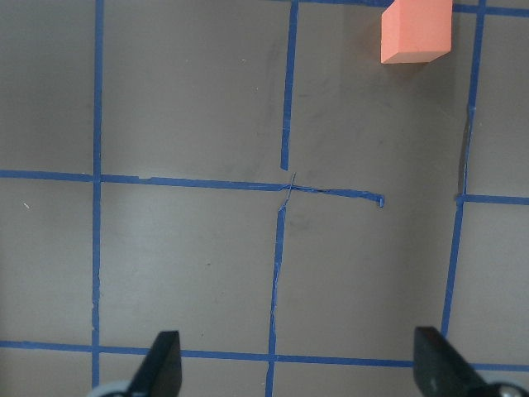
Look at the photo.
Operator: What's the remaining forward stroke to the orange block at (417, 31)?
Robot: 292mm
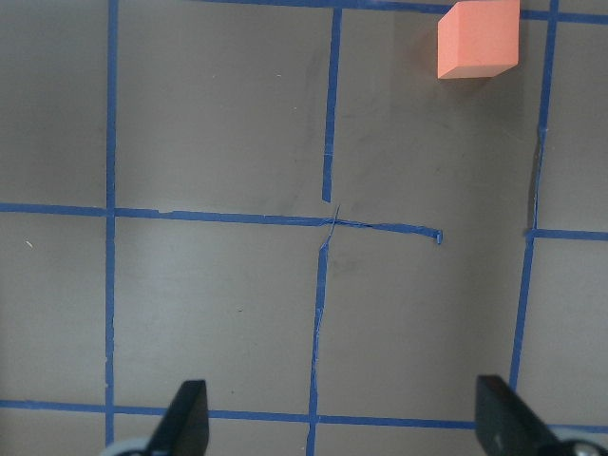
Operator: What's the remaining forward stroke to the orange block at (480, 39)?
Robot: 288mm
